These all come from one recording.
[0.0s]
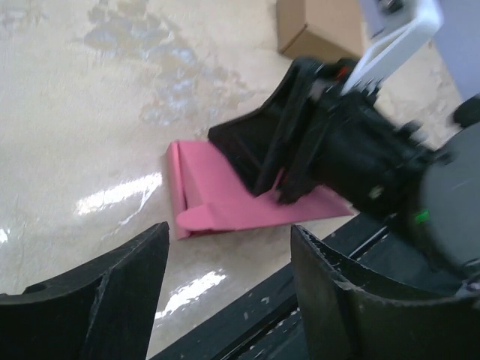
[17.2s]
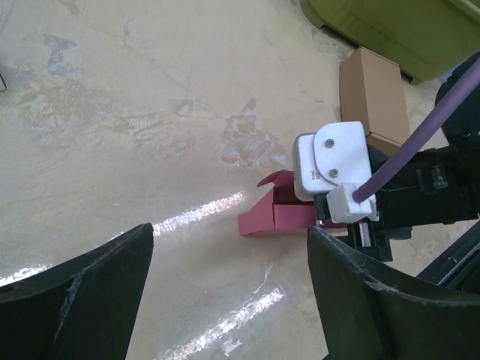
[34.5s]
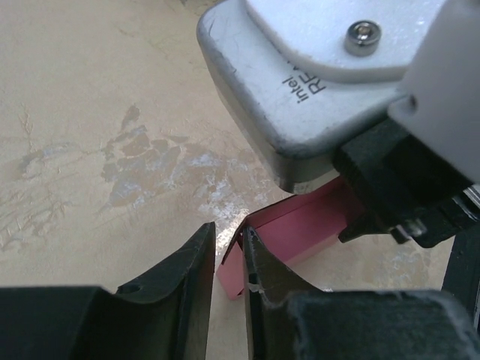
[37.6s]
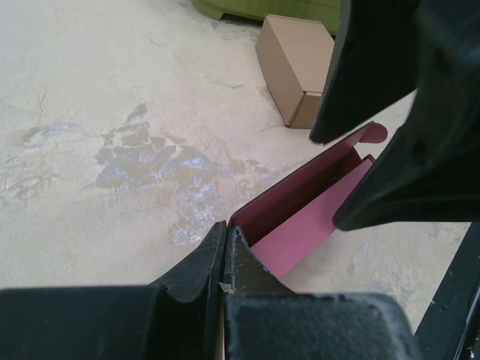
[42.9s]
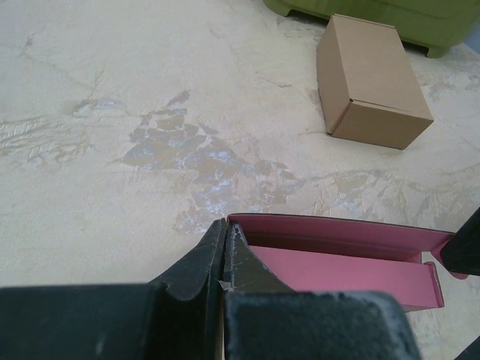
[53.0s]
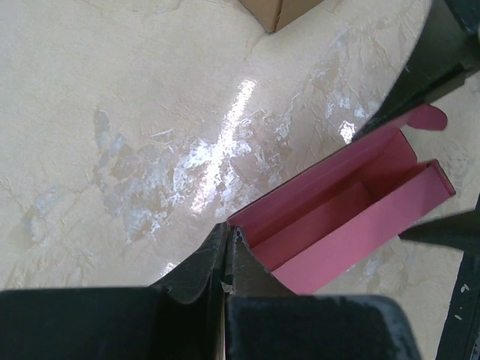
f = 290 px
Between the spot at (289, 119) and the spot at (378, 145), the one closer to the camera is the spot at (378, 145).
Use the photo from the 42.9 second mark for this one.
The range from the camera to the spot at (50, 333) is 3 centimetres.
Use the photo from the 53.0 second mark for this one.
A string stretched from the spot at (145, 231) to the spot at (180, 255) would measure 3 centimetres.
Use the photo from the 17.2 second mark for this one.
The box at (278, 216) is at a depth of 27 centimetres.
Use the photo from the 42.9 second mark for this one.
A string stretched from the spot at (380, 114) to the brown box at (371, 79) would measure 5 centimetres.
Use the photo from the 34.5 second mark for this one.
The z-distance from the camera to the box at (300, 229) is 17 centimetres.
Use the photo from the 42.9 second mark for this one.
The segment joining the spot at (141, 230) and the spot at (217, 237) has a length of 14 centimetres.
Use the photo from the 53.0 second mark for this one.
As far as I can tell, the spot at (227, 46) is 26 centimetres from the camera.
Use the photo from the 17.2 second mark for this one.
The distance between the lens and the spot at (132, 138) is 33 centimetres.
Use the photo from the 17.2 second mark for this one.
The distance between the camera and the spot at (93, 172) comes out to 30 centimetres.
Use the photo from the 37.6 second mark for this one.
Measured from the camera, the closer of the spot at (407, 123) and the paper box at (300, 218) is the spot at (407, 123).
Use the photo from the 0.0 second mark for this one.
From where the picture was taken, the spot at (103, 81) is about 26 centimetres away.
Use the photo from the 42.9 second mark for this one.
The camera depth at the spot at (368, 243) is 17 centimetres.
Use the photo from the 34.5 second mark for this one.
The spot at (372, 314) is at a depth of 3 centimetres.
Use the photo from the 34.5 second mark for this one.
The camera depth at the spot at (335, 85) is 5 centimetres.
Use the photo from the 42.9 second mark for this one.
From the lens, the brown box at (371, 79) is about 32 centimetres away.
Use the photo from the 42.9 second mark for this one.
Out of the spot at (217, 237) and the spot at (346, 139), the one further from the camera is the spot at (346, 139).
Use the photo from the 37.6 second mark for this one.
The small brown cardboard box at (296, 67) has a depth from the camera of 34 centimetres.
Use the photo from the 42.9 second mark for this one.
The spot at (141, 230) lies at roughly 23 centimetres from the camera.
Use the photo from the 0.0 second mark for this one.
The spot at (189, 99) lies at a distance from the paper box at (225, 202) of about 12 centimetres.
